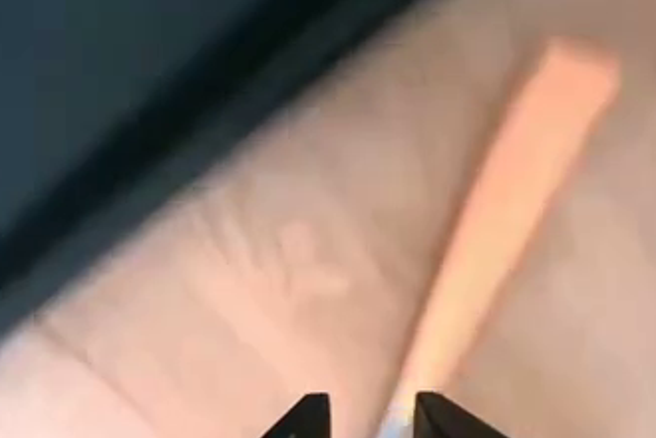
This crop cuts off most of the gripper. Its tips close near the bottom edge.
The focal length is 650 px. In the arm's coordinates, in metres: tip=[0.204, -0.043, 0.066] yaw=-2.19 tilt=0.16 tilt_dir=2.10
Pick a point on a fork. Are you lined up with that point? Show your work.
Fork: at (565, 96)
Where the gripper would land: (381, 252)
Offset right in the image ≈ 0.041 m
Offset up in the image ≈ 0.042 m
Image right, in the arm's axes = (cos(yaw), sin(yaw)) = (cos(-2.19), sin(-2.19)) = (-0.580, -0.814)
Image up, in the arm's axes = (-sin(yaw), cos(yaw)) = (0.814, -0.580)
Move = offset right * image right + offset up * image up = 0.041 * (-0.580, -0.814) + 0.042 * (0.814, -0.580) = (0.010, -0.058) m
New position = tip + move = (0.204, -0.043) + (0.010, -0.058) = (0.214, -0.101) m
Distance to move = sqrt(0.010^2 + (-0.058)^2) = 0.059 m
Lined up (within 0.02 m)? 0.059 >= 0.02, so no
